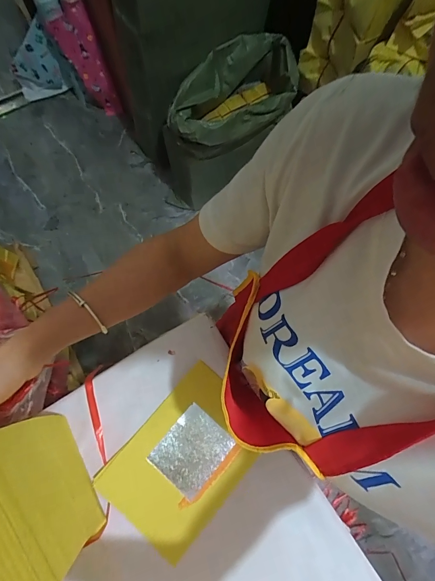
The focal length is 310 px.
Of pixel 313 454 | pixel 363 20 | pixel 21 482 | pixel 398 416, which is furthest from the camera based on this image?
pixel 363 20

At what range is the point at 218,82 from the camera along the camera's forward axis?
4.143 ft

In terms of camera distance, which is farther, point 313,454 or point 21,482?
point 21,482

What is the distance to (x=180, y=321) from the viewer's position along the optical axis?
81.0cm

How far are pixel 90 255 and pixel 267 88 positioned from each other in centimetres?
116.0

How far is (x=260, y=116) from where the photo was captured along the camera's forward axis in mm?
1171

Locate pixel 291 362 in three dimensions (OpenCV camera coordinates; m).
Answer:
(0.058, 0.057, 0.244)

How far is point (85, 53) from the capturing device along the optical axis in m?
1.445

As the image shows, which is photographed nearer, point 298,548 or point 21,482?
point 21,482

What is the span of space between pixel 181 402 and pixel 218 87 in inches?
50.66

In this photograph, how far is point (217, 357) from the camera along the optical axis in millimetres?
504

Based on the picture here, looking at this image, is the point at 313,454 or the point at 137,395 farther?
the point at 137,395

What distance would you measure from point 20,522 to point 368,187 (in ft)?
1.354

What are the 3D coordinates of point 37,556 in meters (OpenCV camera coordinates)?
(-0.166, 0.245, 0.285)

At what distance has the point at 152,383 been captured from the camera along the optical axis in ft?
1.627

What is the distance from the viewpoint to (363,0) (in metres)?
0.920

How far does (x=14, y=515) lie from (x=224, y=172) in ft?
4.715

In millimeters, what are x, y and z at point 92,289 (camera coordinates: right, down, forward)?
(-132, -1, 329)

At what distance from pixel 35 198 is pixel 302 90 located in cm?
133.5

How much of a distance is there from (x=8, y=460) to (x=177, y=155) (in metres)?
1.215

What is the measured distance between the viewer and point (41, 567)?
0.920 ft

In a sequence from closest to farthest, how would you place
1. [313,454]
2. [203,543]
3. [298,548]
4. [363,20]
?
[313,454]
[203,543]
[298,548]
[363,20]

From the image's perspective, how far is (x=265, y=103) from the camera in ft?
3.785
